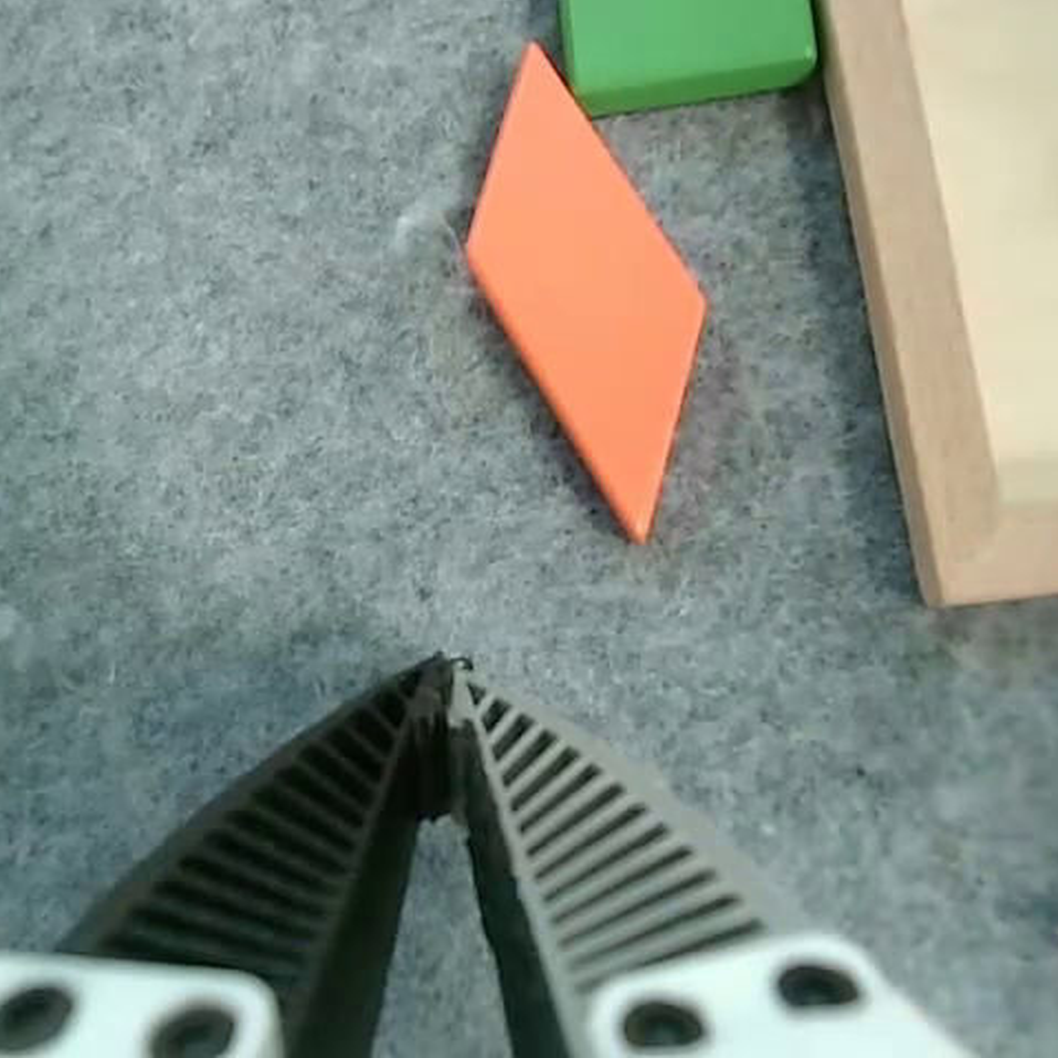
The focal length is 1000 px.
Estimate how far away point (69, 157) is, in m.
0.164
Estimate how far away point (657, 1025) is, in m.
0.070
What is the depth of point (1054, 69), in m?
0.139
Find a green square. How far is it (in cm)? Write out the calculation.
Position in the image: (639, 51)
Edges: (566, 56), (816, 56)
Size in pixels = 816 − 566 = 250 px
Real size ≈ 3.5 cm
Depth = focal length × real size ÷ size in pixels = 1000 × 3.5 ÷ 250 = 14.0 cm
